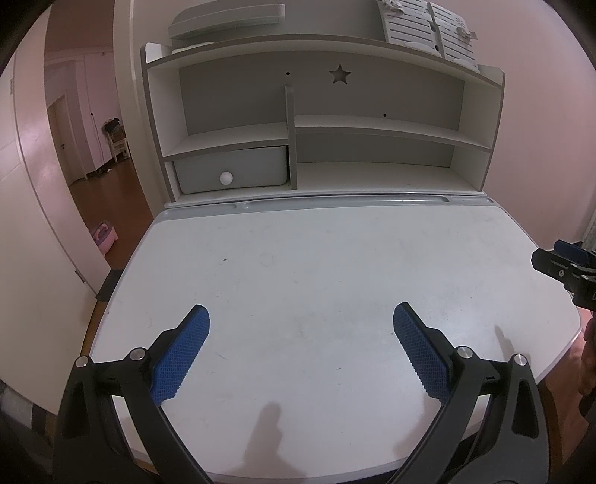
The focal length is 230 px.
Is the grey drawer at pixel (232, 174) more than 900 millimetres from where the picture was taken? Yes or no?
No
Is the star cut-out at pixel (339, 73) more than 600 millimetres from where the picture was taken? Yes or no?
No
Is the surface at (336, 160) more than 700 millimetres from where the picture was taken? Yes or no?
No
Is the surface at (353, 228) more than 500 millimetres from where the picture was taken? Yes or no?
No
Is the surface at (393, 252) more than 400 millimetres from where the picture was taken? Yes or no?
No
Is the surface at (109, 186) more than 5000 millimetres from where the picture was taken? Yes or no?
No
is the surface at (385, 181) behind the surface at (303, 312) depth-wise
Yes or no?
Yes
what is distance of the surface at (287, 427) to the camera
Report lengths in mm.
146 millimetres
